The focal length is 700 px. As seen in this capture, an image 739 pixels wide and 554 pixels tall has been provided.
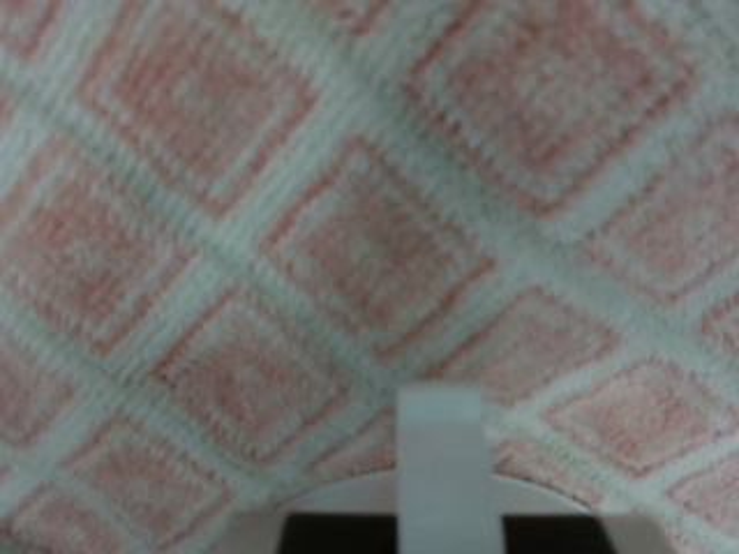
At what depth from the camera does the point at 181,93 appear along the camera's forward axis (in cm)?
6.5

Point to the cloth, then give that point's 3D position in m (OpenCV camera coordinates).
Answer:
(324, 208), at (-0.006, -0.007, 0.069)

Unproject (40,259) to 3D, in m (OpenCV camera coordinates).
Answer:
(-0.036, -0.002, 0.076)

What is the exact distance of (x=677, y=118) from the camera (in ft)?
0.202

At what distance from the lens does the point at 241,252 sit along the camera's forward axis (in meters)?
0.073

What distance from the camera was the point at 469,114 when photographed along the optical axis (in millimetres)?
61

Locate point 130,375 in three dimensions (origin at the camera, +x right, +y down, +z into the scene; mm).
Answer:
(-29, 11, 81)

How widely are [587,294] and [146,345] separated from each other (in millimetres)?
48

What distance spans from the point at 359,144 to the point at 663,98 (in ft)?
0.087

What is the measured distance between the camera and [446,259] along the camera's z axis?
2.71 inches

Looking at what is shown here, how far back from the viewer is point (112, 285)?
0.076 m

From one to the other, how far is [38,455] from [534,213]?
69 mm

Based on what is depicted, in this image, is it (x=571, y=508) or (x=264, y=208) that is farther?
(x=571, y=508)

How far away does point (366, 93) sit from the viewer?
62mm

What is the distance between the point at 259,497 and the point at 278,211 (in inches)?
1.62

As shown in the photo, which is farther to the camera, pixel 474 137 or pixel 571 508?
pixel 571 508

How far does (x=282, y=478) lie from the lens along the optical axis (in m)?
0.089
